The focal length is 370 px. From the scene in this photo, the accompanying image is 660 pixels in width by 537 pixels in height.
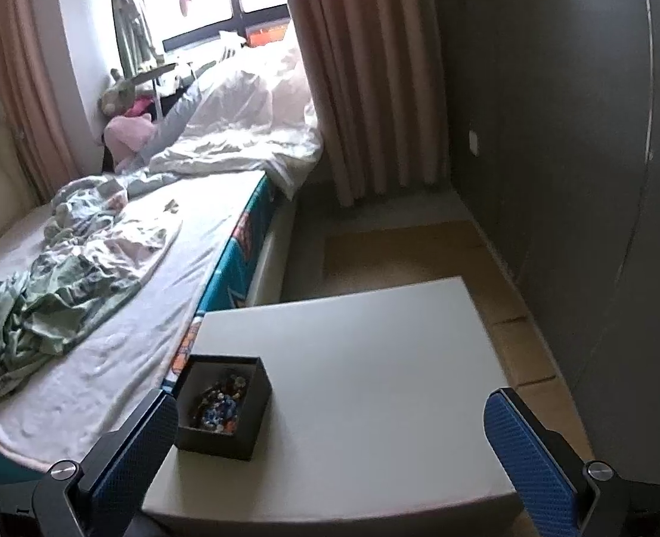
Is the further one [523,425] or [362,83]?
[362,83]

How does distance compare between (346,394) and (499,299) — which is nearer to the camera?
(346,394)

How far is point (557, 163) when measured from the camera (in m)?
0.783

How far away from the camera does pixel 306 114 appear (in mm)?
1642

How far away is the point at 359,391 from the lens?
1.428 ft

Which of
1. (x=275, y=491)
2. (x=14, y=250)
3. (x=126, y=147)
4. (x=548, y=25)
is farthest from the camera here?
(x=126, y=147)

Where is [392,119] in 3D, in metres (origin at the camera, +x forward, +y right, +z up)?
(1.691, 0.304, 0.734)

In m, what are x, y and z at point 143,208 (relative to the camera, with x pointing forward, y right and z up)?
(1.172, -0.658, 0.219)

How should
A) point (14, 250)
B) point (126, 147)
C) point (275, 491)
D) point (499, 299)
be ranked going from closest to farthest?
1. point (275, 491)
2. point (499, 299)
3. point (14, 250)
4. point (126, 147)

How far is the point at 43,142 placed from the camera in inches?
66.84

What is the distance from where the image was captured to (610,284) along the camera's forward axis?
60.8 centimetres

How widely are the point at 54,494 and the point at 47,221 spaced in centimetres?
210.9

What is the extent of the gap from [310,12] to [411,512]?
1739mm

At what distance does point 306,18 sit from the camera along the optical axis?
1.346m

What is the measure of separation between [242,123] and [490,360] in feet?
5.105

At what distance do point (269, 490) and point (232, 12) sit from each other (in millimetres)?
2958

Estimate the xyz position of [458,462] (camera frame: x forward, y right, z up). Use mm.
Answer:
(325, 133, -198)

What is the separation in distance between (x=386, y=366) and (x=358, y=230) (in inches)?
50.44

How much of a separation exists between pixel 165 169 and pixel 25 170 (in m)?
1.441

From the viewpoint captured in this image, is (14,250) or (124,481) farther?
(14,250)

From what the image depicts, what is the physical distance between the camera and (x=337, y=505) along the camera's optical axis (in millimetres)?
311

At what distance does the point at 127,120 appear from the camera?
1.710m

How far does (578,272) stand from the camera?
74.7cm
